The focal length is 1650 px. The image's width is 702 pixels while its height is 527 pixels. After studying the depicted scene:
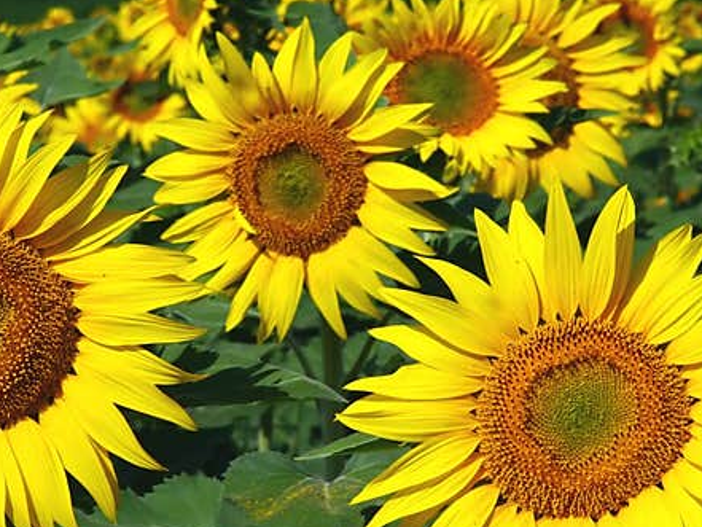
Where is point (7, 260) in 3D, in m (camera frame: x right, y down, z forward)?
(-0.49, -0.01, 2.31)

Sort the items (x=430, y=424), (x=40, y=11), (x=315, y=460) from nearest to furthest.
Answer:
(x=430, y=424) < (x=315, y=460) < (x=40, y=11)

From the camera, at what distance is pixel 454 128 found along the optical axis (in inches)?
151

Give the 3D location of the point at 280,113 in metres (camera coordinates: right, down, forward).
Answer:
(-0.14, -0.29, 3.20)

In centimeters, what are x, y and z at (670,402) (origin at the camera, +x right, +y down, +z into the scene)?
(45, 19, 233)

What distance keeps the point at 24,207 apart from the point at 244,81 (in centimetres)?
94

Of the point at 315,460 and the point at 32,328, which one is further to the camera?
the point at 315,460

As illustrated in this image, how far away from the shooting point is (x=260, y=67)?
10.3 feet

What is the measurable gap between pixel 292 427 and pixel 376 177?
8.49ft

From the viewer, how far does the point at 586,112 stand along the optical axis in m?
3.97

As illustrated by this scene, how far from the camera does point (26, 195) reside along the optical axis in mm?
2298

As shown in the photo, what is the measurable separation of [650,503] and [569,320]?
28 centimetres

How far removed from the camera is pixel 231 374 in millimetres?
2463

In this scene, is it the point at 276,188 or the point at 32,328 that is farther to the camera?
the point at 276,188

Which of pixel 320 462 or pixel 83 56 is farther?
pixel 83 56

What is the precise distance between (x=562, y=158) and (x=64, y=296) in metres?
2.22

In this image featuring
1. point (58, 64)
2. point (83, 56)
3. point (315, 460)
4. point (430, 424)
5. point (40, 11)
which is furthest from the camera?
point (40, 11)

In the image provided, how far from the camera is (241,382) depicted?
7.97 feet

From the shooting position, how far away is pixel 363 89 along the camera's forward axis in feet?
10.3

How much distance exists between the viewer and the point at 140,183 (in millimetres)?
3590

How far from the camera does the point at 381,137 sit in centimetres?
314

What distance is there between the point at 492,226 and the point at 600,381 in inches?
10.6

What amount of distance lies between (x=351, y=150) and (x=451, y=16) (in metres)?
0.89
